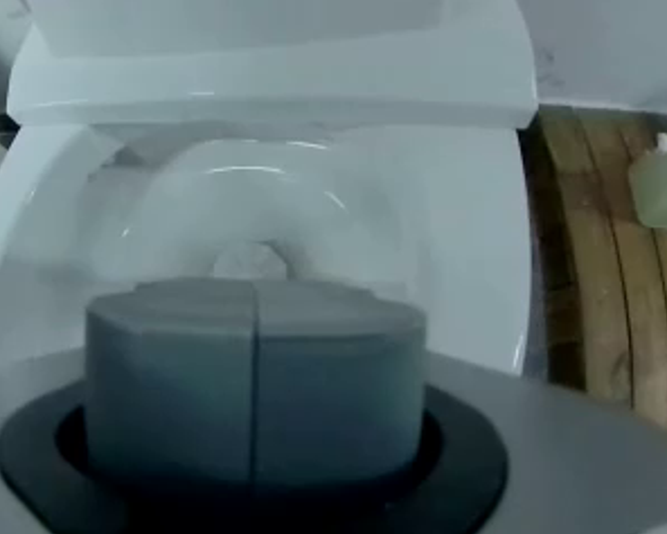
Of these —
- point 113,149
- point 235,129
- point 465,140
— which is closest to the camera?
point 465,140

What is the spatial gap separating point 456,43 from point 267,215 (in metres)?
0.240

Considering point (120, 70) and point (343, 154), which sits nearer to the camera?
point (120, 70)

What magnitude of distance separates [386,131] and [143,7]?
0.578 ft

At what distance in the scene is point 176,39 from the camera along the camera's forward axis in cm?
16.3

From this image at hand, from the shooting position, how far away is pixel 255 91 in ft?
0.585

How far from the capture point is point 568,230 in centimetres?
50.0

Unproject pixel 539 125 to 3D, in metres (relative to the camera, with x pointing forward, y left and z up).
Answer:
(0.551, -0.382, 0.229)

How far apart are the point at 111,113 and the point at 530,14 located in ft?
1.816

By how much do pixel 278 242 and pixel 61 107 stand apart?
25.0 centimetres

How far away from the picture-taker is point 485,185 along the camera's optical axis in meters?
0.195

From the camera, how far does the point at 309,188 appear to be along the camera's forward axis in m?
0.319

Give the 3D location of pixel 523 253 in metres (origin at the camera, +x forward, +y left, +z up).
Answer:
(0.183, -0.104, 0.003)

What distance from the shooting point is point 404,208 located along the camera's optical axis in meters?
0.220

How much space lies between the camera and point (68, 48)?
6.55 inches

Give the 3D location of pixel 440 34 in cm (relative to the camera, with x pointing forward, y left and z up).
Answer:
(16.7, -6.9, 12.8)

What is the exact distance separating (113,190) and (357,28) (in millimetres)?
281

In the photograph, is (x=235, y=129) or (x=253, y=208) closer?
(x=235, y=129)

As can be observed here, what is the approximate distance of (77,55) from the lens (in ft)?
0.564

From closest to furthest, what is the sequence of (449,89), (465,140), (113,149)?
1. (449,89)
2. (465,140)
3. (113,149)

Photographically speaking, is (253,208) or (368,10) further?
(253,208)

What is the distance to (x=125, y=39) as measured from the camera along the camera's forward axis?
161mm

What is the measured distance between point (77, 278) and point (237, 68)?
251mm
